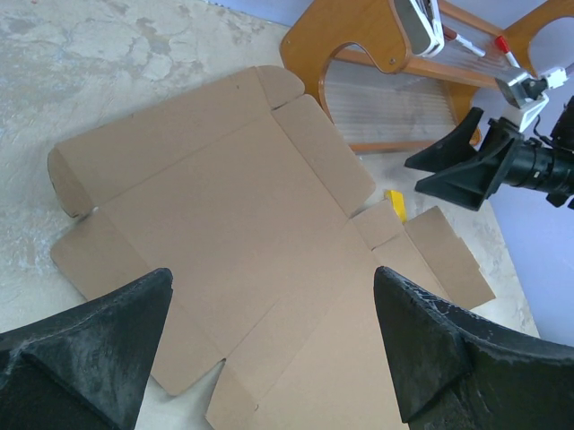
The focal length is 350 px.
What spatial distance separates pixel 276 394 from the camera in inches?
13.94

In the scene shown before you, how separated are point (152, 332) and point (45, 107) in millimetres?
282

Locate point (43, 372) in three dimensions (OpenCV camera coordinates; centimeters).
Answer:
(-5.0, 3.1, 7.0)

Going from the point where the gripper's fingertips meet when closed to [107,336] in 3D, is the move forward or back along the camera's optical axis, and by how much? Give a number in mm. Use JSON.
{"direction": "back", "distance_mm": 54}

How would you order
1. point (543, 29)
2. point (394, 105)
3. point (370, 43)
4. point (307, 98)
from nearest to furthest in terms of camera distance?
point (370, 43), point (307, 98), point (394, 105), point (543, 29)

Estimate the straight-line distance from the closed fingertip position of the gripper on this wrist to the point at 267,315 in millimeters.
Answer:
241

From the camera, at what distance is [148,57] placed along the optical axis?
15.03 inches

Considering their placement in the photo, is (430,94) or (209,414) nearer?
(209,414)

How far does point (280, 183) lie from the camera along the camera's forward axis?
1.444 ft

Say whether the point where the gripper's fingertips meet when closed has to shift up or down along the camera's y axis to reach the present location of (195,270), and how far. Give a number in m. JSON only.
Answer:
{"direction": "down", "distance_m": 0.026}

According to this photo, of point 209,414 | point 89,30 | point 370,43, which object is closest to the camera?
point 209,414

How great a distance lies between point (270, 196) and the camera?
0.42 metres

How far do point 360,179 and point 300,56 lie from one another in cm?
19.5

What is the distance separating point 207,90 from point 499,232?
69.5cm

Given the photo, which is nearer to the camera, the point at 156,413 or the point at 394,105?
the point at 156,413

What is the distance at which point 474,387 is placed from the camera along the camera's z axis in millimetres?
70

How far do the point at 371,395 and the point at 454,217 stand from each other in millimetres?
398

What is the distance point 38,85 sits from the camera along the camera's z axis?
0.31m

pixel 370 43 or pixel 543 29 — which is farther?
pixel 543 29

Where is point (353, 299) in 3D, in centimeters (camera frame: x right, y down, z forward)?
(8.1, 10.7, 45.6)

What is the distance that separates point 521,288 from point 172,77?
0.80 m

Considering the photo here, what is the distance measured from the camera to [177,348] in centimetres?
31.1

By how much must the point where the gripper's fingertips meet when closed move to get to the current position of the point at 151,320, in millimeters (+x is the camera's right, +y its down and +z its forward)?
(-42, 12, -24)

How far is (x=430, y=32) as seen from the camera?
0.40 metres

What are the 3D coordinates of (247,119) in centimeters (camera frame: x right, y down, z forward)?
(-5.6, -12.4, 43.9)

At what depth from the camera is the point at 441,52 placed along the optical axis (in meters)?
0.48

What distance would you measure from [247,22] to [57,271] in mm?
409
